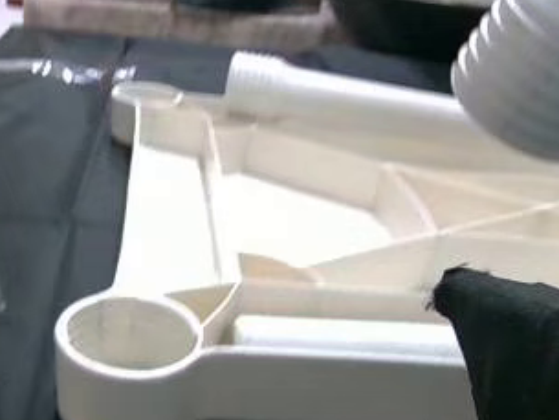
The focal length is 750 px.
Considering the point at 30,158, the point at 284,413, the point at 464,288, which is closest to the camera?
the point at 464,288

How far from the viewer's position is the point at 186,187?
459mm

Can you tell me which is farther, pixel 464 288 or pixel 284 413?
pixel 284 413

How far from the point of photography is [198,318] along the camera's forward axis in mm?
304

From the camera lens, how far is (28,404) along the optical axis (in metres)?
0.27

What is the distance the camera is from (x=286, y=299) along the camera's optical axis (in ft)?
1.05

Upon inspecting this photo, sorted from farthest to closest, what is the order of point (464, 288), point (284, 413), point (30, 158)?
point (30, 158)
point (284, 413)
point (464, 288)

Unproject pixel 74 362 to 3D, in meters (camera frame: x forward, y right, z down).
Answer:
(0.252, -0.071, 0.053)

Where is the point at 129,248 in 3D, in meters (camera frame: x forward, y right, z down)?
(0.344, -0.070, 0.018)

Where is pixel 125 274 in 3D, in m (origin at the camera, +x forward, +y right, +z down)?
(0.315, -0.066, 0.028)

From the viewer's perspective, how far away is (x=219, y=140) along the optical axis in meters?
0.52

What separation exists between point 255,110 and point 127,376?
32.0 cm

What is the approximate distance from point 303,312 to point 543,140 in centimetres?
13.4

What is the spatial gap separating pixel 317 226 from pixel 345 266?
11.2 centimetres

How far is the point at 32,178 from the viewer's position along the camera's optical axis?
18.72 inches

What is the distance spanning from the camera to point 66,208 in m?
0.45

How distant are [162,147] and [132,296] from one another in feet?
0.82

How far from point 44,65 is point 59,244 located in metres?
0.40

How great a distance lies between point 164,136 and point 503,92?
0.35 meters

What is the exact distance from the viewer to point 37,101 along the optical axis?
628mm

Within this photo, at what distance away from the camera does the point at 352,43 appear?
1086 millimetres
